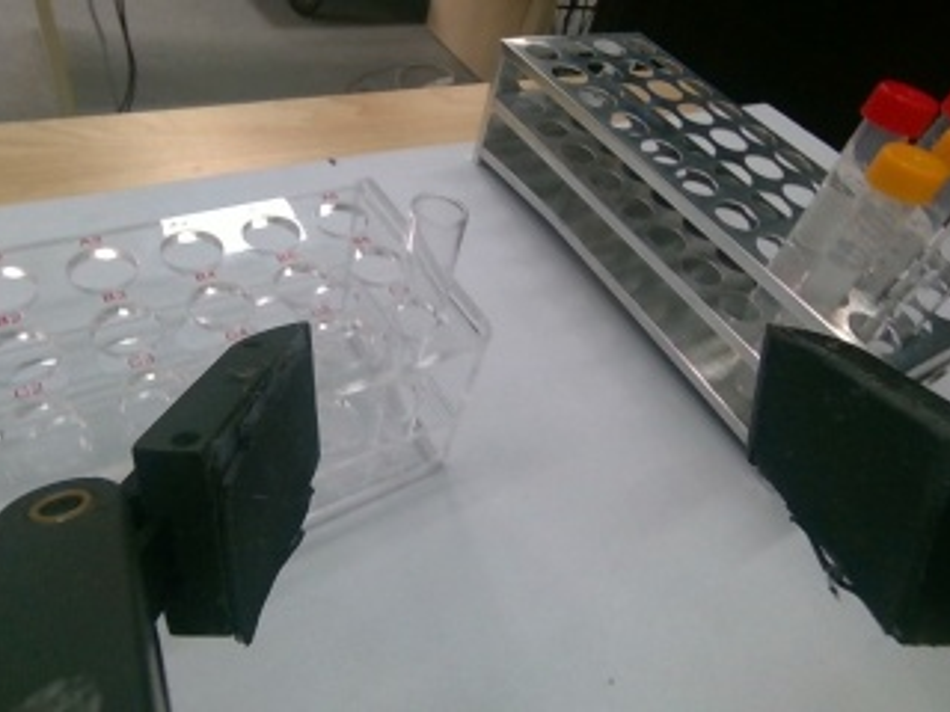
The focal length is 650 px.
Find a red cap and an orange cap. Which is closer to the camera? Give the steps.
Red cap: pixel (901, 108), depth ≈ 21.8 cm
Orange cap: pixel (906, 173), depth ≈ 19.8 cm
Depths: 19.8 < 21.8
Answer: orange cap
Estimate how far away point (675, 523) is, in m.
0.246
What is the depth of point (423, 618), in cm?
20.2
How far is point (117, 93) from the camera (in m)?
1.559
